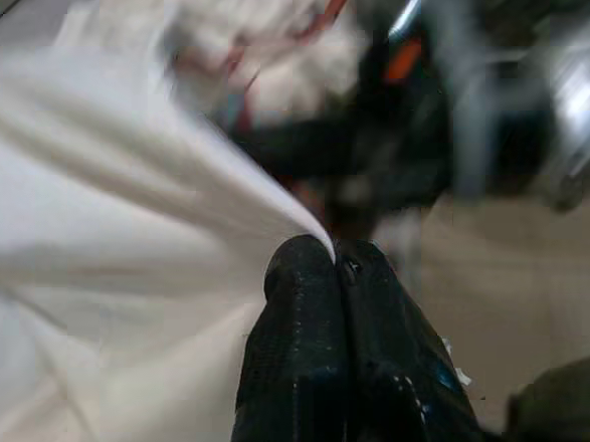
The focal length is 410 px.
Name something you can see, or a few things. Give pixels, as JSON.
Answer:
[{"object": "white shirt", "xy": [123, 233]}]

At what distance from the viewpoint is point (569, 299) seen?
87.3 centimetres

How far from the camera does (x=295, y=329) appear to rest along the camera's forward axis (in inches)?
2.40

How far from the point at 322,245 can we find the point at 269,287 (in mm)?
15

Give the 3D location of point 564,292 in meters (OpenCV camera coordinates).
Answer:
(0.587, 0.157, 0.881)

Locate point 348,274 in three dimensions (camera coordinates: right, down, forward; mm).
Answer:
(10, 10, 76)

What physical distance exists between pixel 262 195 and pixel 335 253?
0.073 ft

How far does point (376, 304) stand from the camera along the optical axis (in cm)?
6.6

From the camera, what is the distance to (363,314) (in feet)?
0.214

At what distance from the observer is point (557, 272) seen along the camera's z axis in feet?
2.958

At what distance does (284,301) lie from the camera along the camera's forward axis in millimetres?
67

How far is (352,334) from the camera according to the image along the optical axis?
0.209 feet

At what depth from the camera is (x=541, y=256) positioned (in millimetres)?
923

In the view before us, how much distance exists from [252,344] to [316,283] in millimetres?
15

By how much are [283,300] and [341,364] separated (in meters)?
0.014
